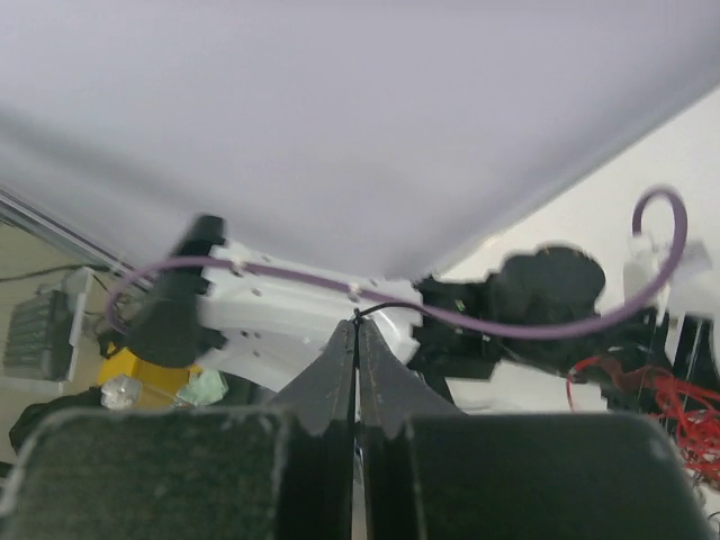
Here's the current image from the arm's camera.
(1) point (433, 186) further than 20 inches from cam
Return a boolean.
Solution: True
(2) Find the depth of point (505, 296). Use inches. Roughly is fine.
Solution: 14 inches from the camera.
(3) What's the depth to point (687, 192), in inches? Roughly is fine.
Solution: The depth is 22 inches.
(4) Give me the range from the camera to point (684, 158). Use inches. Roughly is fine.
Solution: Its depth is about 23 inches.
(5) Point (678, 388) and point (18, 135): how much farther off is the second one, in inches? Roughly is fine.
Solution: I'd say 9 inches.
(6) Depth estimate for point (215, 267), please. Use inches. Roughly is fine.
Solution: 13 inches or so.
(7) Point (18, 135) to point (687, 192), how far, in inches? Roughly is fine.
Solution: roughly 34 inches
